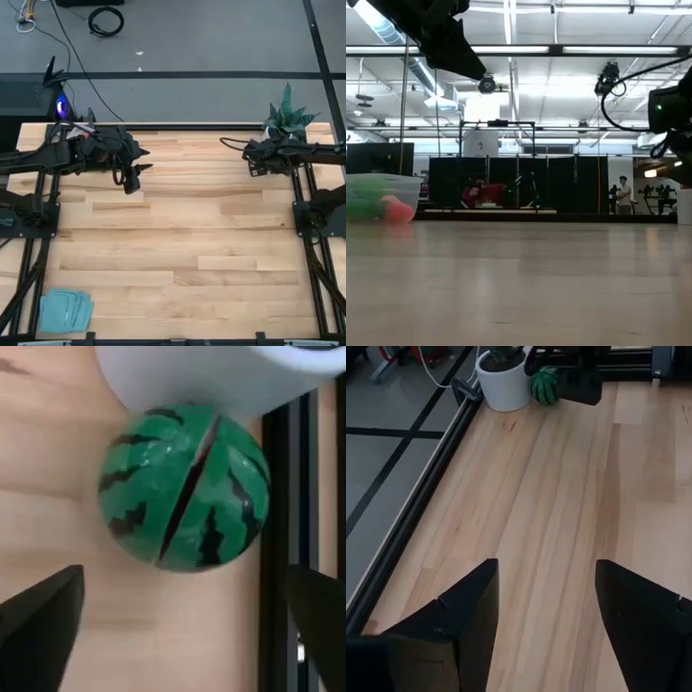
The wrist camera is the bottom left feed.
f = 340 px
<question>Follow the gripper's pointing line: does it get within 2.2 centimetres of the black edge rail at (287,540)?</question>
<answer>No.</answer>
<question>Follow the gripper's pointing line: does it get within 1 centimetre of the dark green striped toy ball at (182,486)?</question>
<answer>No.</answer>
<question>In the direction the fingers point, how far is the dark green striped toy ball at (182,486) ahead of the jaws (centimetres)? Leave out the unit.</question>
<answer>0.6</answer>
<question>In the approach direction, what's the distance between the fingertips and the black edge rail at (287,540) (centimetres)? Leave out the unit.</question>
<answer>5.2</answer>
